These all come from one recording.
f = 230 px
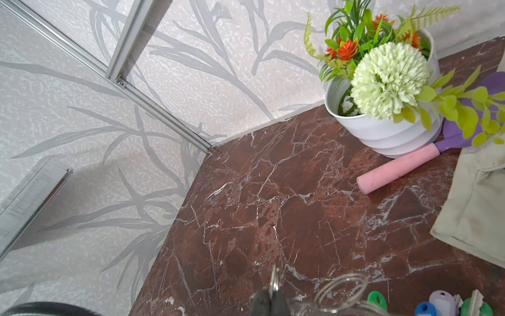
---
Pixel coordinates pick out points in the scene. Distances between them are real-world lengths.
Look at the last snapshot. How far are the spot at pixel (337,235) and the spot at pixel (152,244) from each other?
72.3 cm.

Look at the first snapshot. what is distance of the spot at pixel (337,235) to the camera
33.3 cm.

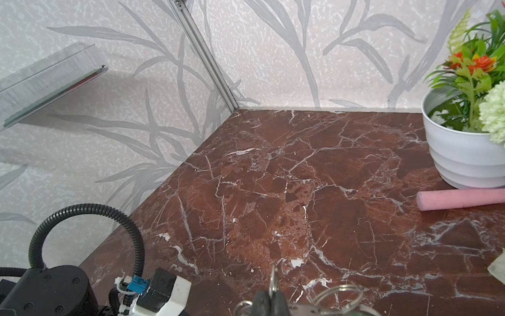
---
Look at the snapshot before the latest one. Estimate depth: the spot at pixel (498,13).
32.4 cm.

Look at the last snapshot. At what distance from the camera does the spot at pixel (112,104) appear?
72.6 cm.

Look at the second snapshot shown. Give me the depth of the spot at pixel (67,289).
25.0 cm.

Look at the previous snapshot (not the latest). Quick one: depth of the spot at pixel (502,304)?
18.4 cm.

